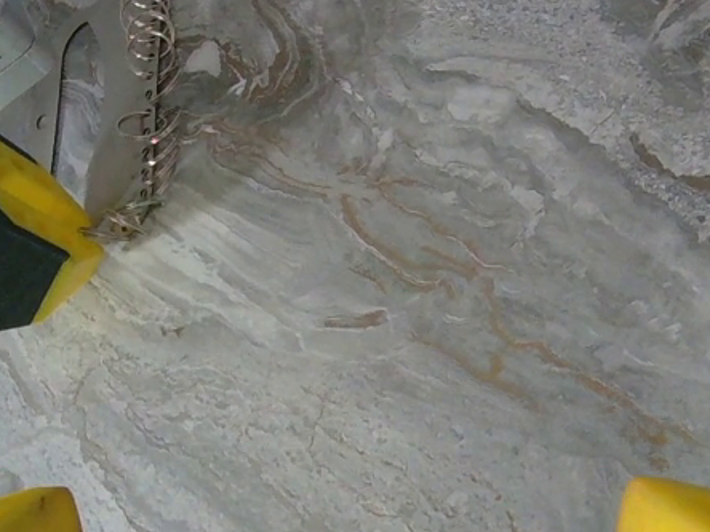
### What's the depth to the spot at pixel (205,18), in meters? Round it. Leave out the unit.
0.30

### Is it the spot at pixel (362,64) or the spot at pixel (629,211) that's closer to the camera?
spot at pixel (629,211)

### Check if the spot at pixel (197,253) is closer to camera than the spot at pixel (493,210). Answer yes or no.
no

